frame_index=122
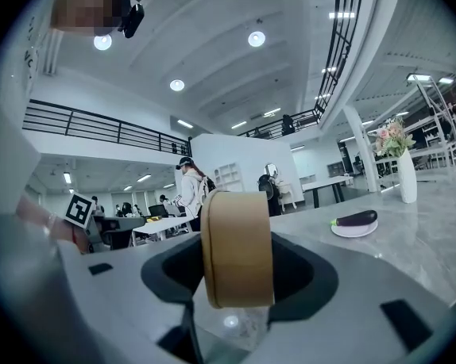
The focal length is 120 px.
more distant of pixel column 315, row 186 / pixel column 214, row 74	pixel column 214, row 74
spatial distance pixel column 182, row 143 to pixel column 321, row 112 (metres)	6.40
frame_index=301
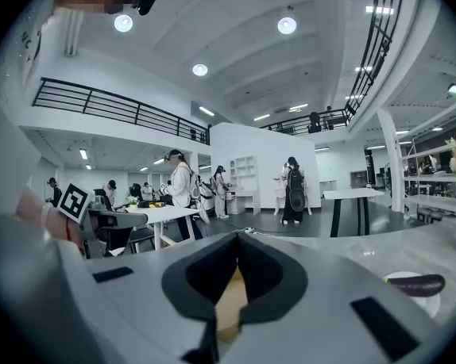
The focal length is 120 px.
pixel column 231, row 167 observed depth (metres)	4.19
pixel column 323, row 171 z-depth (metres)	4.29
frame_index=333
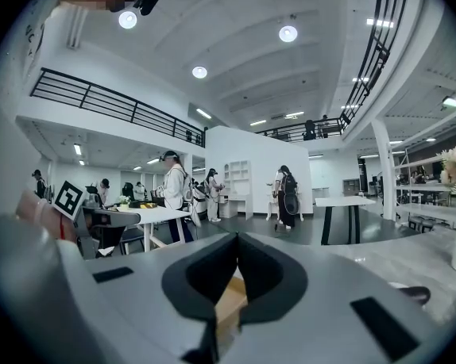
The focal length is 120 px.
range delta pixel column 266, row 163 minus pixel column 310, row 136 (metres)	-0.58
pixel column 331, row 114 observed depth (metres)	5.16
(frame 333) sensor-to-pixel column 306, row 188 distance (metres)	2.95
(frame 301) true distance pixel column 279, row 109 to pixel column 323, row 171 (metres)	4.93
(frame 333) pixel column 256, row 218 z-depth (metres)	3.30
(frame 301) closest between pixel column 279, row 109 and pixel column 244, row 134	pixel column 244, row 134
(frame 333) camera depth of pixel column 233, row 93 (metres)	5.32
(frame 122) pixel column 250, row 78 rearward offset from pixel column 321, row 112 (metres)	0.65
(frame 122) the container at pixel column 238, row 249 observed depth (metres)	0.11
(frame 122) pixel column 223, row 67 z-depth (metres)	3.80
